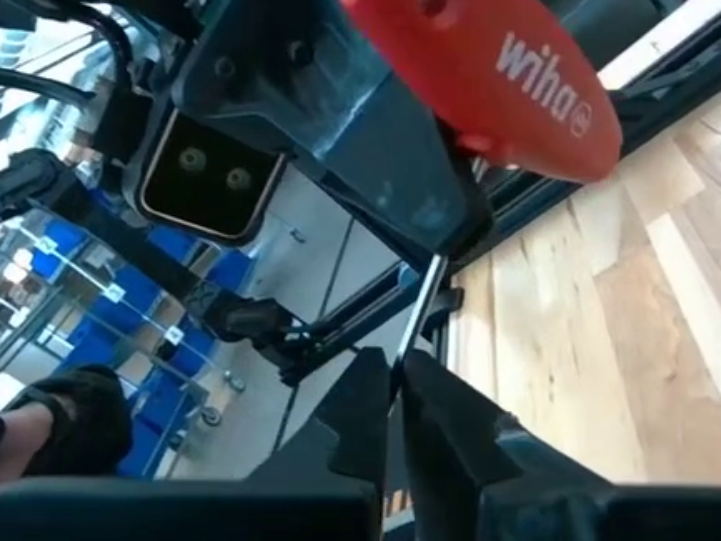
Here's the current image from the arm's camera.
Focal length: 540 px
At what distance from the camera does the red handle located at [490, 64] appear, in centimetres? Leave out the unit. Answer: 8.7
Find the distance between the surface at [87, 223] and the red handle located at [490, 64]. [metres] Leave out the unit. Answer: 0.611
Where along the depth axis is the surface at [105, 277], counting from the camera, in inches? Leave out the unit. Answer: 130.0
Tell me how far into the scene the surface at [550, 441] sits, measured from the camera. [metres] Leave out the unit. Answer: 0.330
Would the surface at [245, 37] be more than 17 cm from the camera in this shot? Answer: no
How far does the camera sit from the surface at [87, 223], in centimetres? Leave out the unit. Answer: 59.9
